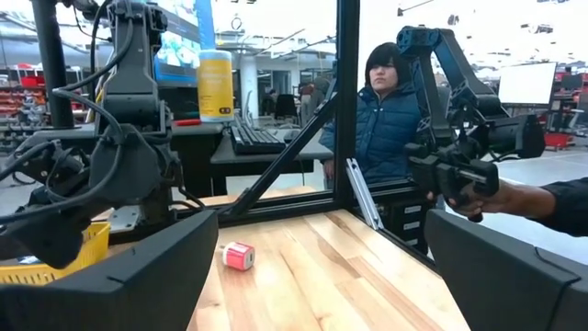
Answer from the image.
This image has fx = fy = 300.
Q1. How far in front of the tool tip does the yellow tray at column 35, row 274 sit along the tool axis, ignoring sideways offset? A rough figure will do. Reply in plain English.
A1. 17 cm or so.

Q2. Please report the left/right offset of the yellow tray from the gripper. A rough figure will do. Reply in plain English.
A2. Roughly 30 cm to the left.

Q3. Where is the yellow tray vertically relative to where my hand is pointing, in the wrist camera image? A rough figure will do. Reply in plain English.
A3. That's 17 cm down, gripper frame.

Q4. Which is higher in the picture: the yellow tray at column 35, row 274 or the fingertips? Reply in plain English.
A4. In the picture, the fingertips appear higher than the yellow tray at column 35, row 274.

